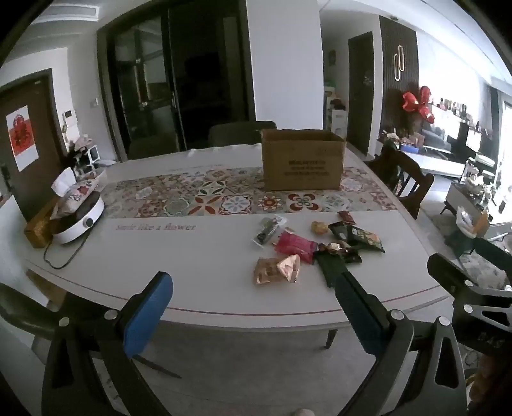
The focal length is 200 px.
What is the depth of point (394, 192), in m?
0.720
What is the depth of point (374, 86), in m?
1.956
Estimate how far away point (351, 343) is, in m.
0.767
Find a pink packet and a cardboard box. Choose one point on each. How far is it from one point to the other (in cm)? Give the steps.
Pink packet: pixel (290, 244), depth ≈ 37.3 cm
Cardboard box: pixel (299, 159), depth ≈ 50.6 cm
Difference across the image ≈ 21.6 cm
Depth difference = 50.6 - 37.3 = 13.3 cm
Distance = √(difference across the image² + depth difference²) = √(21.6² + 13.3²) = 25.4 cm
